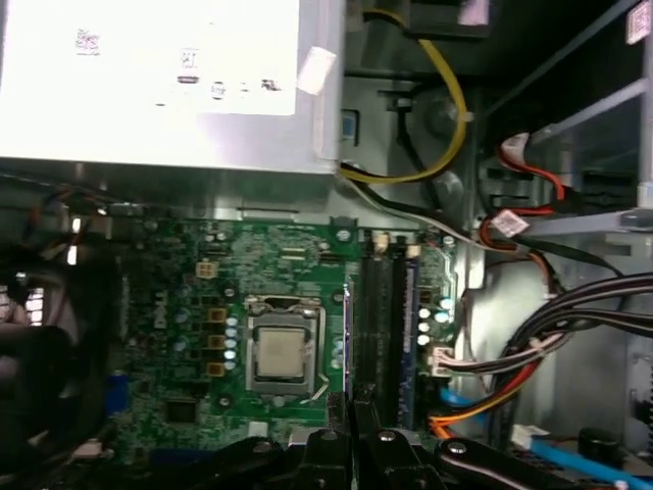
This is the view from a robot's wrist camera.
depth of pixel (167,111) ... 13.5 centimetres
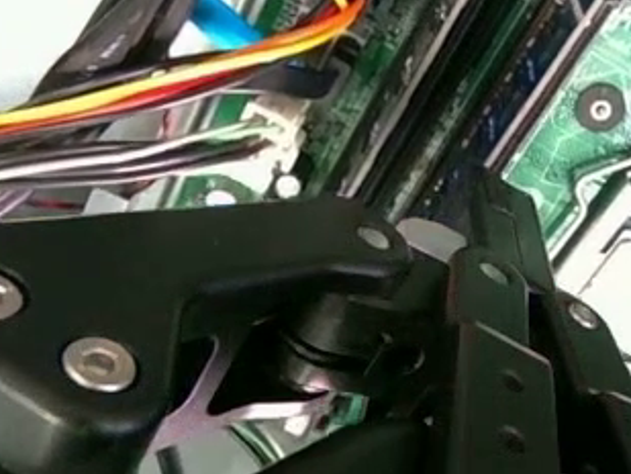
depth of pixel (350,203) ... 12.5 centimetres
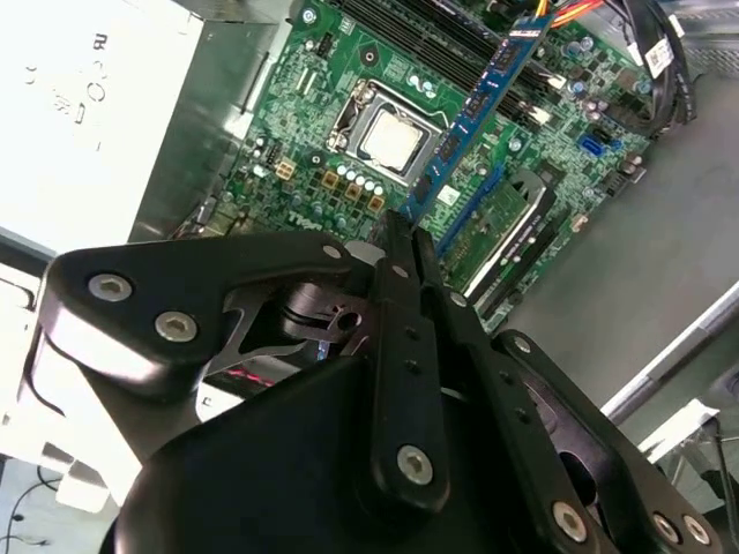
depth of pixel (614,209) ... 31.8 centimetres
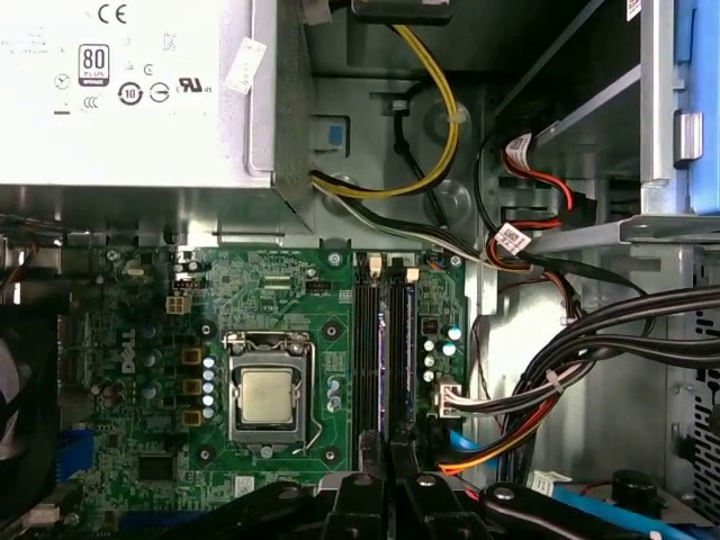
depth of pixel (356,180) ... 28.0 centimetres
